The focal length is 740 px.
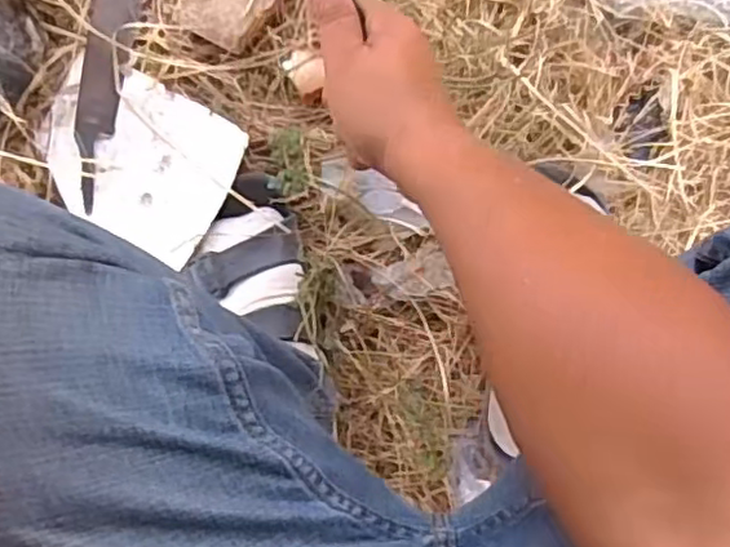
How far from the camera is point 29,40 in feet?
1.973

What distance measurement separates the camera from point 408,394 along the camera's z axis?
0.654 m

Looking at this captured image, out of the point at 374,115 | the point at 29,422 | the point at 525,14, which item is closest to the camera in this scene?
the point at 29,422

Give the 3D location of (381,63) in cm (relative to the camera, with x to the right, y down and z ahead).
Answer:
(0.9, -11.3, 39.2)

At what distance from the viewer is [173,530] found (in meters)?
0.300

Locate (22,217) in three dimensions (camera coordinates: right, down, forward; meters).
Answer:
(-0.134, -0.023, 0.302)

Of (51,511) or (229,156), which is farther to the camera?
(229,156)

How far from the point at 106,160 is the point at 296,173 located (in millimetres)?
172

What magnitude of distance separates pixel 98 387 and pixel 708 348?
216mm

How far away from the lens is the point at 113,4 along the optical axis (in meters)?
0.640

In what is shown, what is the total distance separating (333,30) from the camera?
396mm

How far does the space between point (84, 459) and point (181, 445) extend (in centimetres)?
3.5

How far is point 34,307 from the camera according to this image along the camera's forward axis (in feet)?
0.897

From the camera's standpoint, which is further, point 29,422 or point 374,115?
point 374,115

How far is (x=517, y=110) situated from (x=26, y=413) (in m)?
0.466

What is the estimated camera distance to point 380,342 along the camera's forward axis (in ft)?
2.164

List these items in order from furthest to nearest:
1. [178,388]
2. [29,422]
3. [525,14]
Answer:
[525,14], [178,388], [29,422]

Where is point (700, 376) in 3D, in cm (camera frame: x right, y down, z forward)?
(11.2, 3.4, 24.1)

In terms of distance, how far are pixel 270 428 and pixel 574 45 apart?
443mm

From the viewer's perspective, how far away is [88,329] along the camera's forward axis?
282 mm

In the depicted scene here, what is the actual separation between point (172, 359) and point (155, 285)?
0.109 feet

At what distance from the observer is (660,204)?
62.9cm

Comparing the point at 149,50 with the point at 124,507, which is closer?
the point at 124,507
